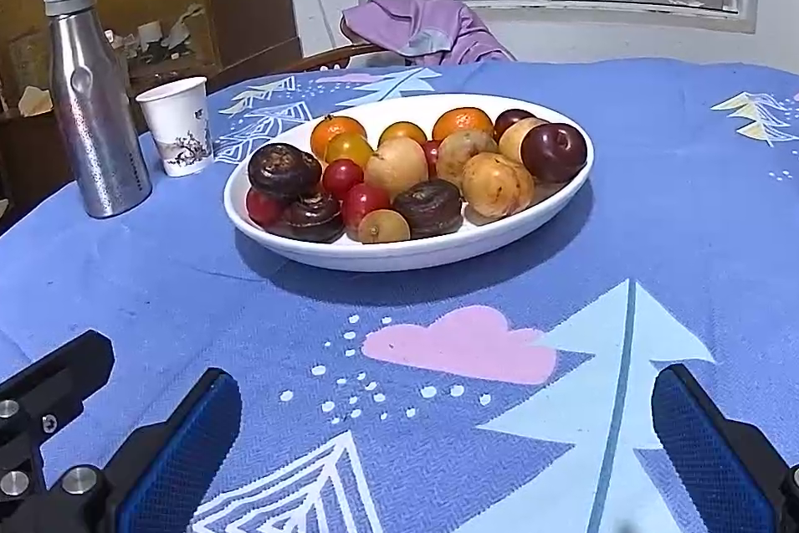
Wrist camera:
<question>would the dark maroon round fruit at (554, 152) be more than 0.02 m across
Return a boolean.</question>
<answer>True</answer>
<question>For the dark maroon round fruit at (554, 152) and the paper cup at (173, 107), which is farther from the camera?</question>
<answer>paper cup</answer>
